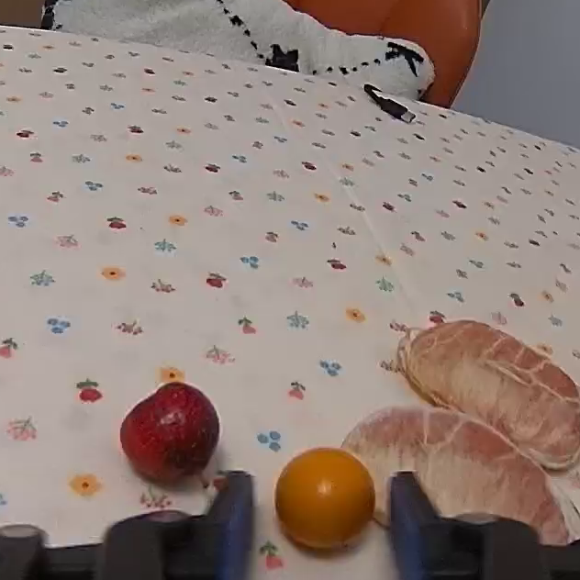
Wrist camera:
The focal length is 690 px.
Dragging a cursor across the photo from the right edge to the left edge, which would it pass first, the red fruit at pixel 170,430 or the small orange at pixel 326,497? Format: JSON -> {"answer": "the small orange"}
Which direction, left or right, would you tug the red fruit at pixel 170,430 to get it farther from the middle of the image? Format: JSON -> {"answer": "left"}
